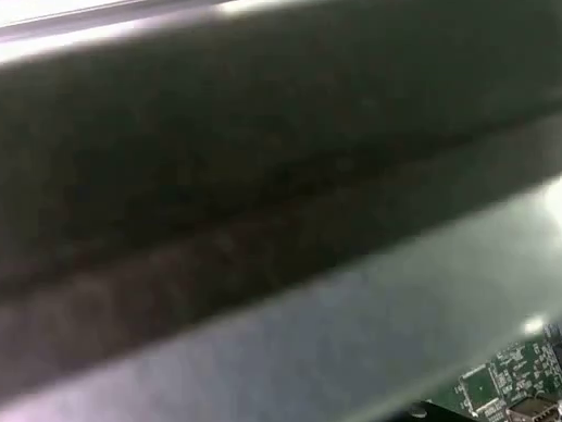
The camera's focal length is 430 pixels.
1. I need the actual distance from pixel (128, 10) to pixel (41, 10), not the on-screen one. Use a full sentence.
The estimated distance from pixel (41, 10) to pixel (128, 10) is 4 cm.
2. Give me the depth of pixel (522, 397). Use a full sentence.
Pixel (522, 397) appears at a camera distance of 19 cm.
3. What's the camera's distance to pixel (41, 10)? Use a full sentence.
Pixel (41, 10) lies at roughly 19 cm from the camera.
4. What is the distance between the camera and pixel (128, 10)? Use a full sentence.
Pixel (128, 10) is at a depth of 20 cm.
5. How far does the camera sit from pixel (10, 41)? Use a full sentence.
In camera coordinates, pixel (10, 41) has a depth of 18 cm.
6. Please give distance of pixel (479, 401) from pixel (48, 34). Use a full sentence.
The estimated distance from pixel (48, 34) to pixel (479, 401) is 25 cm.
